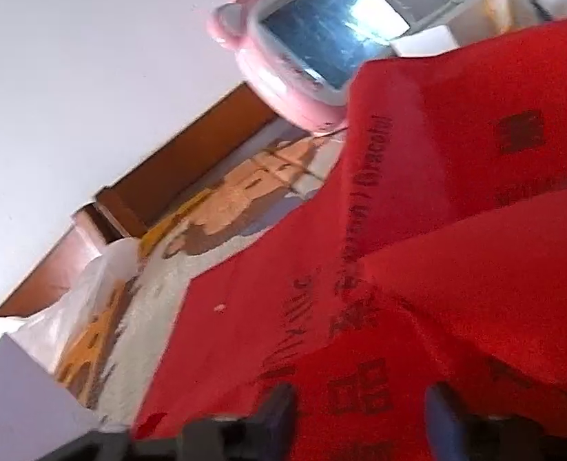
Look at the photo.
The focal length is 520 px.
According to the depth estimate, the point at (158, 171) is 75 cm from the camera.
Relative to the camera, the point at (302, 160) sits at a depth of 54 cm.
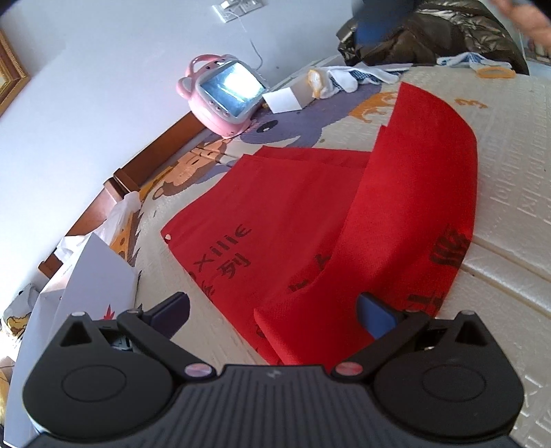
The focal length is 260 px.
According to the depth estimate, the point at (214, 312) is 22 cm from the camera.
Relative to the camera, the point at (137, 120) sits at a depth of 65 cm.
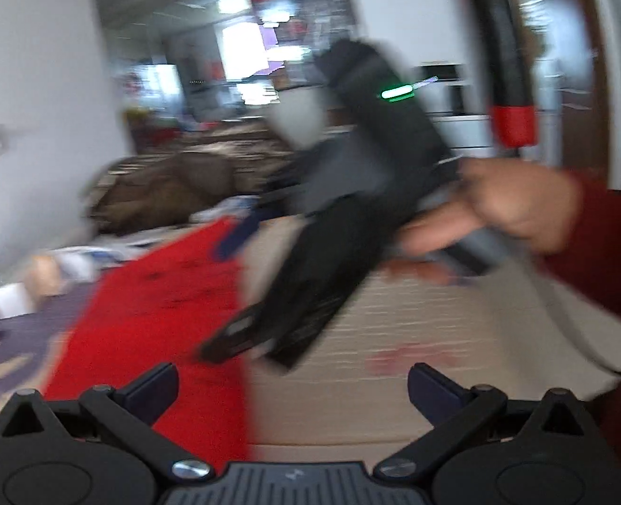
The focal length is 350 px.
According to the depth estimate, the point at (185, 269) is 39 cm from the camera.
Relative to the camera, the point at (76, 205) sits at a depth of 94 cm.
